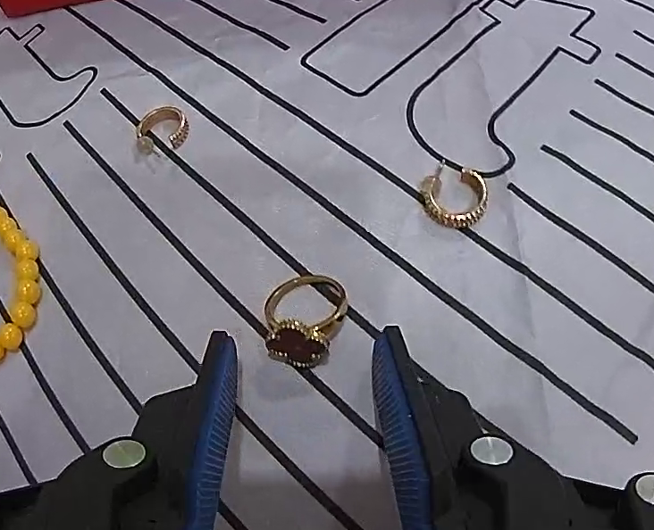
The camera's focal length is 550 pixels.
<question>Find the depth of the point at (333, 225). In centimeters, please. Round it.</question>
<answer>Around 15 cm.</answer>
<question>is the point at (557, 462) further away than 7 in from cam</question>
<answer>No.</answer>
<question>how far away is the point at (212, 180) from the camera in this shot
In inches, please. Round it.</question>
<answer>Around 6 in.</answer>
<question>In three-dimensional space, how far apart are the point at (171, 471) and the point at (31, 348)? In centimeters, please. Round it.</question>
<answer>Around 9 cm.</answer>
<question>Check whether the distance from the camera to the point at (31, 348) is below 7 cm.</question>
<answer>No.</answer>
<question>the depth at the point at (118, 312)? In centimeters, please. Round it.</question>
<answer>Around 15 cm.</answer>
